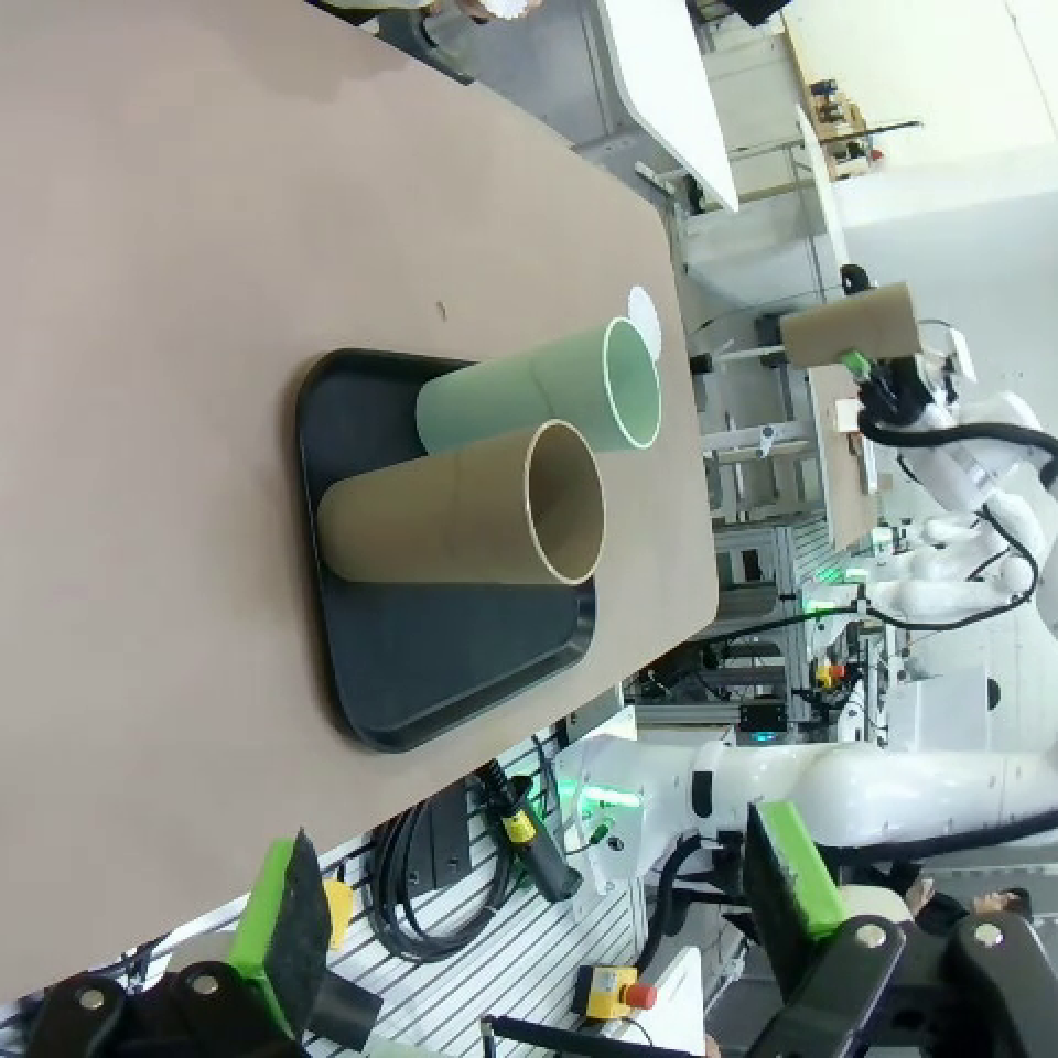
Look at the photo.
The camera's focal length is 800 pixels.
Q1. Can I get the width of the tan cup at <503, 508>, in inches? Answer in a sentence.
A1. The physical width of the tan cup at <503, 508> comes out to 2.8 inches.

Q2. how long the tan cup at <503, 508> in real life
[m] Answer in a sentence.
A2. The overall length of the tan cup at <503, 508> works out to 0.169 metres.

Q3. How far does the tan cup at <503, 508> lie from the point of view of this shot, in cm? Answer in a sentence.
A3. In camera coordinates, the tan cup at <503, 508> has a depth of 38.7 centimetres.

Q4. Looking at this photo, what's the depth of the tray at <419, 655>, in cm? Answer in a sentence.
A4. From the viewpoint of this photo, the tray at <419, 655> is 54.8 centimetres away.

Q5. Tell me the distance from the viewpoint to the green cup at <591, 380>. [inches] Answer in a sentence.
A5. The range from the camera to the green cup at <591, 380> is 18.8 inches.

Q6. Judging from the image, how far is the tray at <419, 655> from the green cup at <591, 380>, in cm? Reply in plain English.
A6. Straight-line distance, the tray at <419, 655> to the green cup at <591, 380>: 22.2 centimetres.

